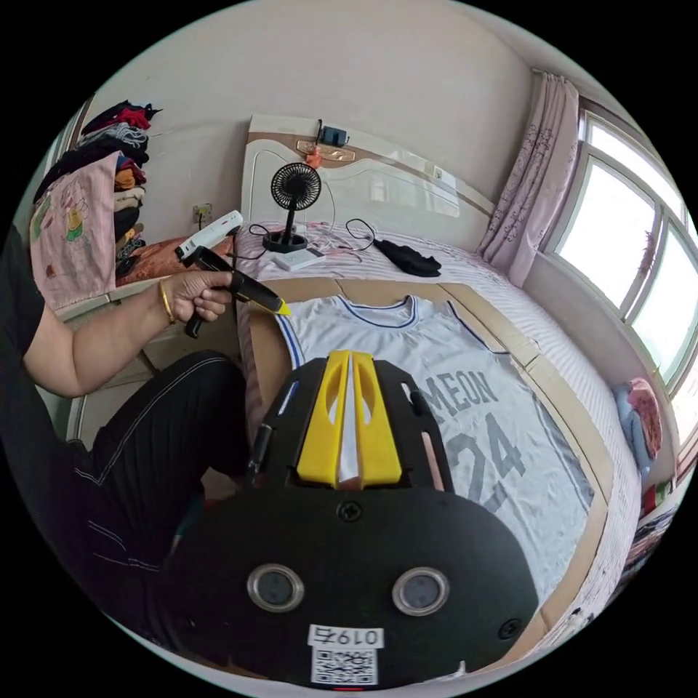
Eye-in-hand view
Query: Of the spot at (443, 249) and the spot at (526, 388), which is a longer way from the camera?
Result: the spot at (443, 249)
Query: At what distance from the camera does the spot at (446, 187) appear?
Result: 123 cm
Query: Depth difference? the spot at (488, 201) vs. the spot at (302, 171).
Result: 84 cm
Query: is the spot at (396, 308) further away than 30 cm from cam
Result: yep
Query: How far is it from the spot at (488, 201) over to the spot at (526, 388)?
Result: 212 cm
